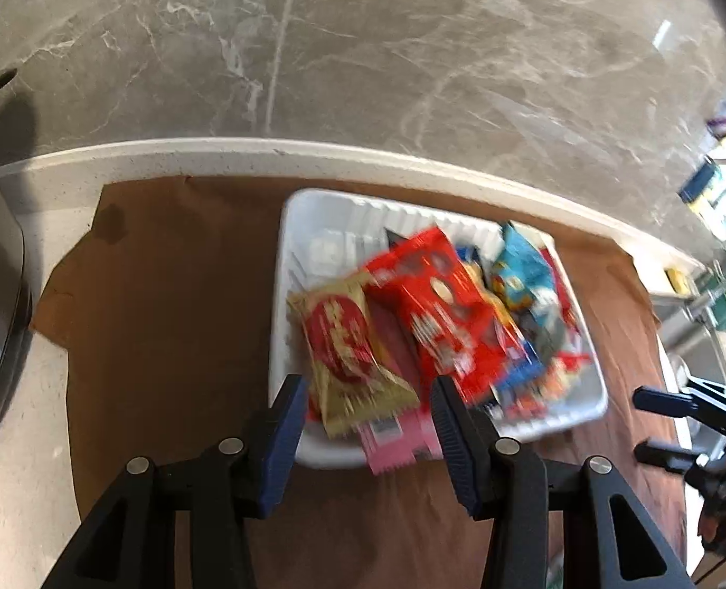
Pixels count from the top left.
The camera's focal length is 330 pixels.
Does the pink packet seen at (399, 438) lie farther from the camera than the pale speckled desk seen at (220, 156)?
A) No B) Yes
A
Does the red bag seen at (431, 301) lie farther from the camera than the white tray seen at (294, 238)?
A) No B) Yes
A
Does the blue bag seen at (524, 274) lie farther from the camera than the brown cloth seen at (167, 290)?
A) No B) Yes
B
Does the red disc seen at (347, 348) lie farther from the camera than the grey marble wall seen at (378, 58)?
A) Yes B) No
B
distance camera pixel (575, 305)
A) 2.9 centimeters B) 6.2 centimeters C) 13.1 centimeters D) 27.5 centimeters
D
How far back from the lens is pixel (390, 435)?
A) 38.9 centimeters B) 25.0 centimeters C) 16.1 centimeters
C
